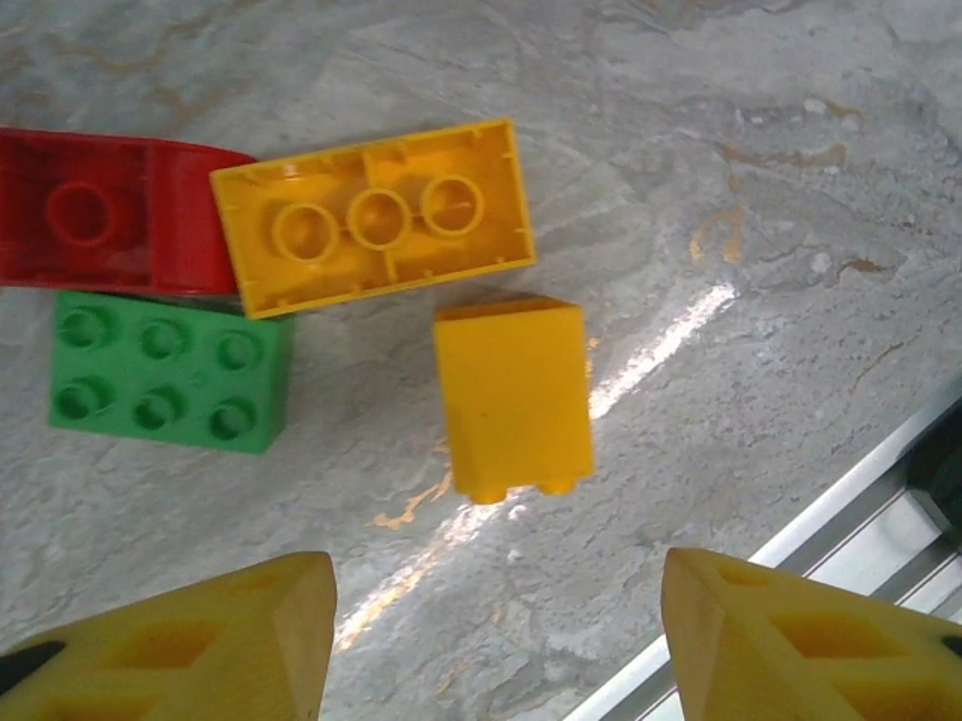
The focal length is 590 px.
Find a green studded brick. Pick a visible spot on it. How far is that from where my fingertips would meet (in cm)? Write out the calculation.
Where the fingertips would meet: at (496, 583), depth: about 9.3 cm
Green studded brick: at (166, 368), depth: about 13.1 cm
Ahead = object depth - fingertip depth = 13.1 - 9.3 = 3.8 cm
Right of the fingertips: about -7.3 cm
Down from the fingertips: about -3.3 cm
Straight-line distance = sqrt(ahead^2 + right^2 + down^2) = sqrt(3.8^2 + (-7.3)^2 + (-3.3)^2) = 8.9 cm
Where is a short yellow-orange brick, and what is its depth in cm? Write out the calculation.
Position in the image: (511, 394)
Edges: (446, 409), (590, 388)
Apparent size = sqrt((590 - 446)^2 + (409 - 388)^2) = 146 px
Actual size: about 3.1 cm
Distance from the camera = focal length * actual size / apparent size = 590 * 3.1 / 146 = 12.5 cm
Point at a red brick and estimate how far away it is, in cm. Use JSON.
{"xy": [105, 229], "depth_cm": 12.4}
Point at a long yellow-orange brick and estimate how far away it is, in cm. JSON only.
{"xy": [376, 218], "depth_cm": 13.2}
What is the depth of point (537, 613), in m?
0.17
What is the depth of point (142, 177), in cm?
12.5
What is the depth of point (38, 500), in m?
0.15
